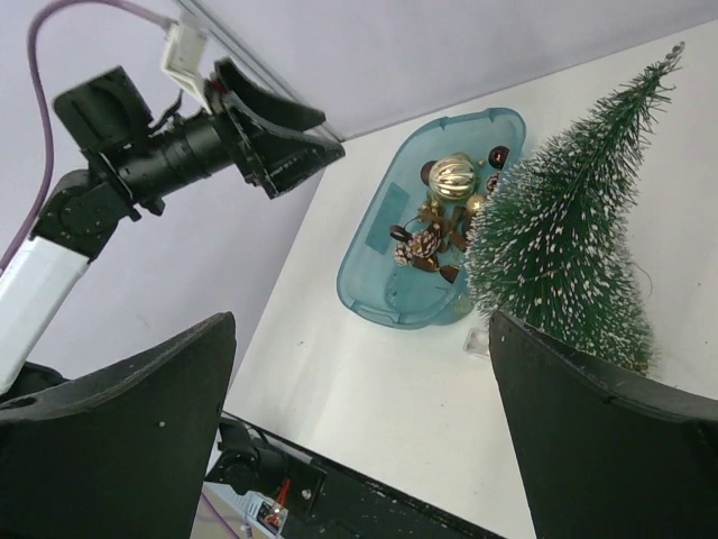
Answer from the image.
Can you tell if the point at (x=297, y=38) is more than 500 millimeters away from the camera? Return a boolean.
True
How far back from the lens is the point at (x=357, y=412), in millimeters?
676 millimeters
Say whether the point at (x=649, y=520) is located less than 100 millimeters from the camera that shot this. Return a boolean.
True
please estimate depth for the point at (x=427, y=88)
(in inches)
35.5 inches
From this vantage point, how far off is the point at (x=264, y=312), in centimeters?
99.3 centimeters
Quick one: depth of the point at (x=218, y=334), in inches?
5.2 inches
